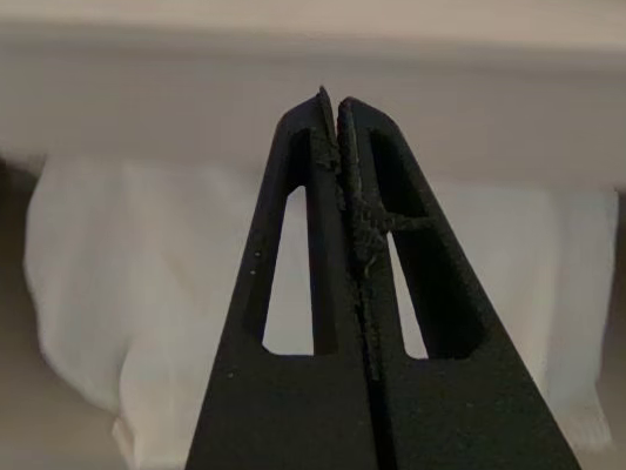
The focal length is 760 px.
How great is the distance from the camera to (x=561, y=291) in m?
0.661

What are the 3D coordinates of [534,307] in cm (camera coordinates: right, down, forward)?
(18.2, 5.8, 64.7)

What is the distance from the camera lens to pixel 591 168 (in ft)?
1.437

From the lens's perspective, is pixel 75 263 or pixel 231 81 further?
pixel 75 263

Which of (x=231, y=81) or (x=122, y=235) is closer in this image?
(x=231, y=81)

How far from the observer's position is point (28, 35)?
37.3 cm

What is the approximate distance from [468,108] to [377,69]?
0.055 m

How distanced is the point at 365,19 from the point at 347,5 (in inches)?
0.60

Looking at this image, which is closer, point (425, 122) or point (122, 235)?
point (425, 122)

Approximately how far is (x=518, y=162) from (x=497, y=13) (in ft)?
0.291

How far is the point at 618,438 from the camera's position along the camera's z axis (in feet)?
2.563

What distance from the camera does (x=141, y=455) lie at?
0.715 meters

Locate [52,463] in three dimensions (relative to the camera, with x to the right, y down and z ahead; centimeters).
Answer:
(-25.4, 22.0, 75.0)

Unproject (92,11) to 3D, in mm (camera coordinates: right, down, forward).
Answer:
(-112, -113, 372)

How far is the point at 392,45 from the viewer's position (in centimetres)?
37.3

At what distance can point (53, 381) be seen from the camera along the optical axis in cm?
77.5

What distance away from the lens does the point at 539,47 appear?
37.4cm

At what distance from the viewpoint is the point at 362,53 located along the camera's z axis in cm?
37.6

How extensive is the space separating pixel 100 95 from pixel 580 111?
255 mm

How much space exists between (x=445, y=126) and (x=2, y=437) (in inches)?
21.73

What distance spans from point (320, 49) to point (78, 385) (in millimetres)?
491
